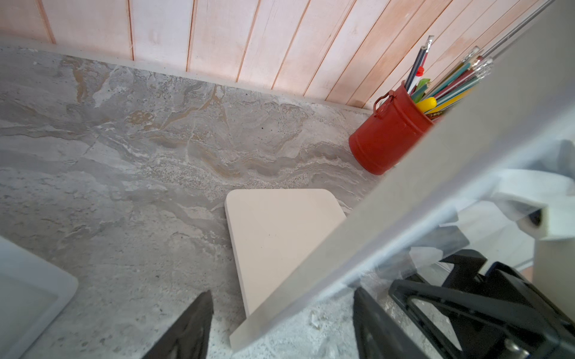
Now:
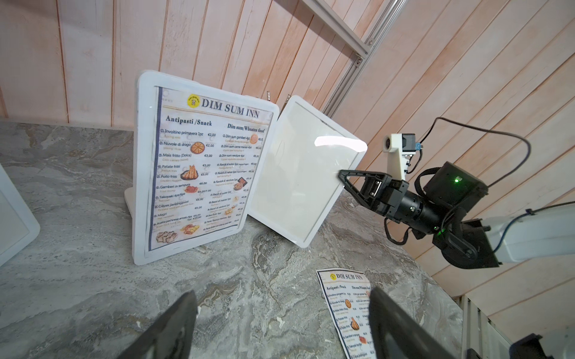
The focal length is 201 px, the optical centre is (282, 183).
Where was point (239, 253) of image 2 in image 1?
hidden
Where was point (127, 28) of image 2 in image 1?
out of view
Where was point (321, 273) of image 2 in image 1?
out of view
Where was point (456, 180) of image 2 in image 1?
moved
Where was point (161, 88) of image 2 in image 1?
out of view
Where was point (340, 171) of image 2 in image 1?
moved
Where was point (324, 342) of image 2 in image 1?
out of view
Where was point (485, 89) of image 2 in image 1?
out of view
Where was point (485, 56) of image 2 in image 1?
out of view
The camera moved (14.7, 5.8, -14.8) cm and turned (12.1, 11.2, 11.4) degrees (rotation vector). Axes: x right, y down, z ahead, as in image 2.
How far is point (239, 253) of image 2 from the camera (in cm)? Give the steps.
Same point in image 1: hidden, so can't triangulate
Depth ≈ 34.0 cm
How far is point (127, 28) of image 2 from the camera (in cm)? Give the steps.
Same point in image 1: out of view, so can't triangulate
Depth ≈ 35.4 cm
